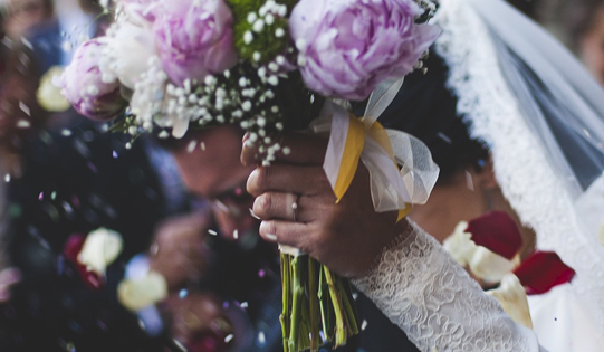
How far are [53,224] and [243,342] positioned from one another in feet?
3.45

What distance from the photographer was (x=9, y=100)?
13.1ft

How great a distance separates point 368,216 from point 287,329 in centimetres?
23

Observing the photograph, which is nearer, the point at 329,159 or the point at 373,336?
the point at 329,159

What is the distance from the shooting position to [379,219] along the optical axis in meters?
1.56

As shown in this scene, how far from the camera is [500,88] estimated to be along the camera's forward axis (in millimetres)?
2275

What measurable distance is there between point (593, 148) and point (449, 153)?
12.0 inches

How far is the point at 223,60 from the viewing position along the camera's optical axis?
4.67 ft

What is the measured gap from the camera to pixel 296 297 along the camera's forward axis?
5.37 feet

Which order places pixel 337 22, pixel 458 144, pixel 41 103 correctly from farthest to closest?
pixel 41 103, pixel 458 144, pixel 337 22

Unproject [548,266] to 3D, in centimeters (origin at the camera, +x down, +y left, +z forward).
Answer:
(17, -46, 199)

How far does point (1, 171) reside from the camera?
12.7ft

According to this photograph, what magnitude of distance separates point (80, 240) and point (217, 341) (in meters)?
0.61

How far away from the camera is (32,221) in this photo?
3.58 meters

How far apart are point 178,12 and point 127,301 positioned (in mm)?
1996

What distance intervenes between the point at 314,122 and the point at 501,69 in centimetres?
87

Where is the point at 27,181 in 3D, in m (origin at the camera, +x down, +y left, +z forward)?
(0.02, 0.89, 3.60)

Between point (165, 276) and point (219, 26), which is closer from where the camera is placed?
point (219, 26)

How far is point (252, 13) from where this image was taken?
1401 mm

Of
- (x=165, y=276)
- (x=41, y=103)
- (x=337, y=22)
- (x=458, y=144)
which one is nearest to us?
(x=337, y=22)

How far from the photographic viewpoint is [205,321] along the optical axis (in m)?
3.11

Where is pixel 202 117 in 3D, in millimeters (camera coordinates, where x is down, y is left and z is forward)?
(-78, 132, 1472)
